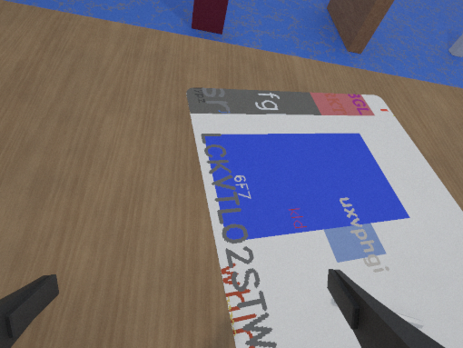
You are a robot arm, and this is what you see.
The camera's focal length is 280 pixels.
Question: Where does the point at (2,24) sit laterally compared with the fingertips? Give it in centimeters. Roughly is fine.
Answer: 18 cm to the left

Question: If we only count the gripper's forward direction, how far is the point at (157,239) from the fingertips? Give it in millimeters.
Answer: approx. 58 mm

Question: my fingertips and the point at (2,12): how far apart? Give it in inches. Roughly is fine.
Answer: approx. 12 in

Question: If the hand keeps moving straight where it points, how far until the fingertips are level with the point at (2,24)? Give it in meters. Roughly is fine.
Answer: approx. 0.17 m

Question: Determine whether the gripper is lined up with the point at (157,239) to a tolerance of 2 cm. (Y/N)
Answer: N

